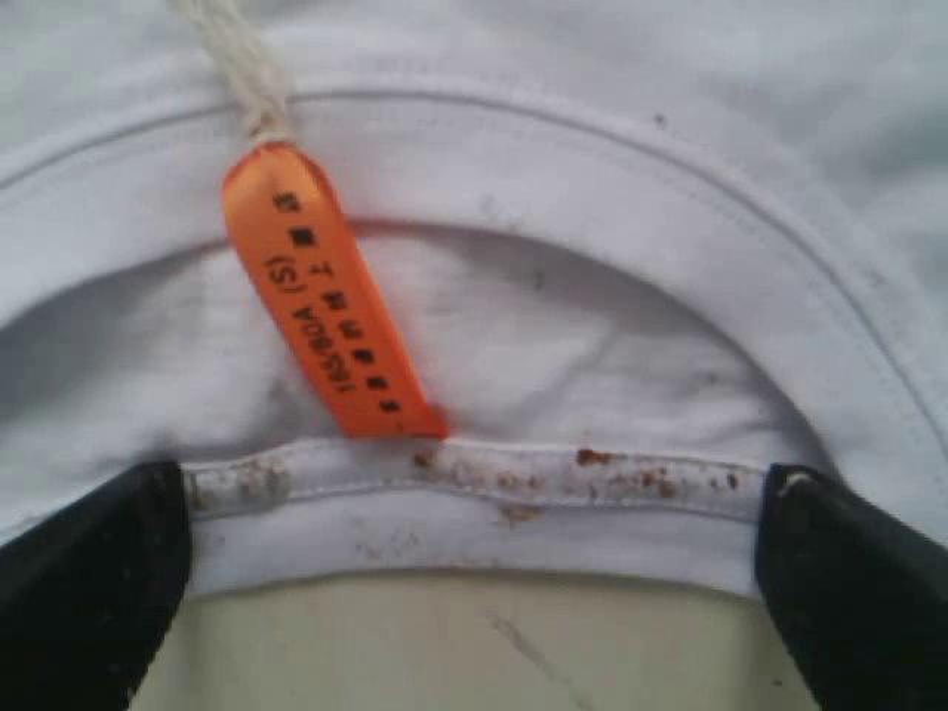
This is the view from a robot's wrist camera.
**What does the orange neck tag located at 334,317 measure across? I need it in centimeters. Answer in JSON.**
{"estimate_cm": 1.3}

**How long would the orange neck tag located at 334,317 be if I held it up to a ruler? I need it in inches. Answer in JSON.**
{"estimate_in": 1.7}

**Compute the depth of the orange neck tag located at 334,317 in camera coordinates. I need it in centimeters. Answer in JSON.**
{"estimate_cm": 9.4}

